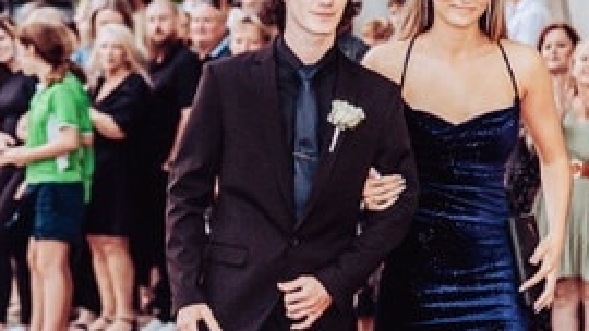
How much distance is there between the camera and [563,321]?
496 inches

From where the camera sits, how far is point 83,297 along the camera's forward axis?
52.0 feet

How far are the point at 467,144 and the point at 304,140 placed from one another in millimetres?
518

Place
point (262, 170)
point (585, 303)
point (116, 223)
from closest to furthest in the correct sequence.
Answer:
point (262, 170) < point (585, 303) < point (116, 223)

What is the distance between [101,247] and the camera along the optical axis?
15.0 meters

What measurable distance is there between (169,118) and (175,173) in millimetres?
8268

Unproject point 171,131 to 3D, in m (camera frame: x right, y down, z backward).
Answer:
(-0.74, -0.20, -14.92)

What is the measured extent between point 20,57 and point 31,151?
1.01m

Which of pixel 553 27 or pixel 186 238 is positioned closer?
pixel 186 238

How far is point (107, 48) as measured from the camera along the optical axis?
1446 cm

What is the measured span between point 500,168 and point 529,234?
525mm

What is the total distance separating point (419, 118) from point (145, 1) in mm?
12357

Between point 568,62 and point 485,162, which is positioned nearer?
point 485,162

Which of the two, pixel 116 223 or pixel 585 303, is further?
pixel 116 223

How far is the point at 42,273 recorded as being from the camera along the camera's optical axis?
530 inches

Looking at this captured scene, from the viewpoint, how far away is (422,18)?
6935 mm

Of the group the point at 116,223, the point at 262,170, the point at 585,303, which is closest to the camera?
the point at 262,170

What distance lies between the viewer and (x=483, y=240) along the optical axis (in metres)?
6.86

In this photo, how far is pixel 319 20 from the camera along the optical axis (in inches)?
259

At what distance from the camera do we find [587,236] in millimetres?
12448

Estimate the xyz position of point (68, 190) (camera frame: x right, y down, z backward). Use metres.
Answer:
(-1.24, 0.14, -13.59)

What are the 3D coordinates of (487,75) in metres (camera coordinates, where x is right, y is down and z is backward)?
(0.53, -0.25, -6.87)

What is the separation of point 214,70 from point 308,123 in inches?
11.1
